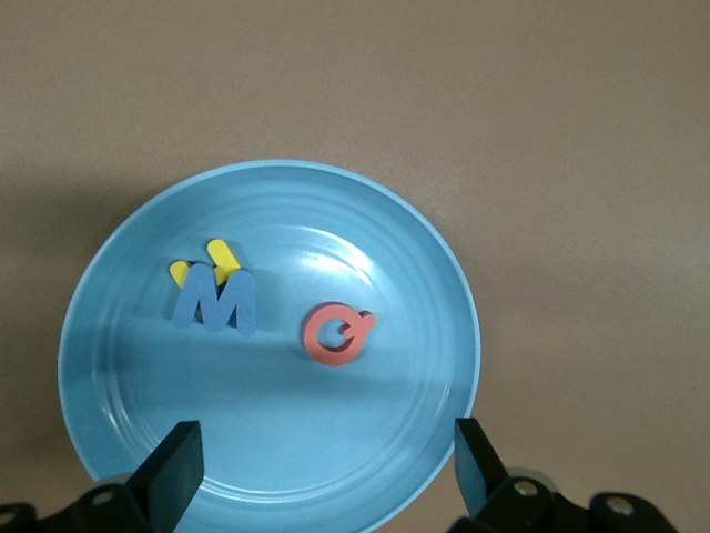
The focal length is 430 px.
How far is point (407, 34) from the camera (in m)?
0.22
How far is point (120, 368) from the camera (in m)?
0.20
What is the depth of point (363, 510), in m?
0.23
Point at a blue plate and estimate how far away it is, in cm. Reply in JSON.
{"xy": [316, 446], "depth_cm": 23.0}
